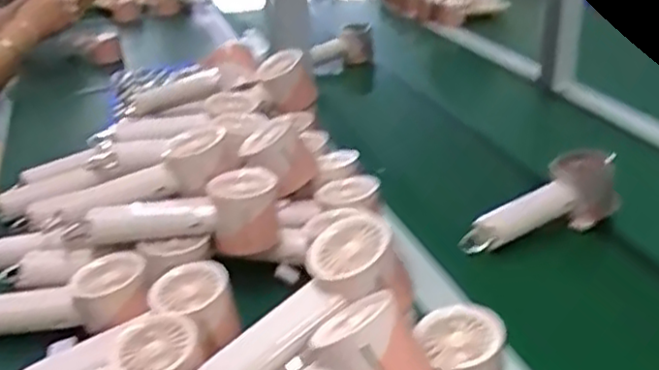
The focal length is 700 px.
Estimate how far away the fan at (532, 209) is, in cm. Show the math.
Edges: (460, 240), (620, 204)
Actual size ≈ 17.5 cm
Size in pixels = √((620 − 460)² + (240 − 204)²) = 164 px
Depth = focal length × actual size ÷ size in pixels = 700 × 17.5 ÷ 164 = 74.7 cm
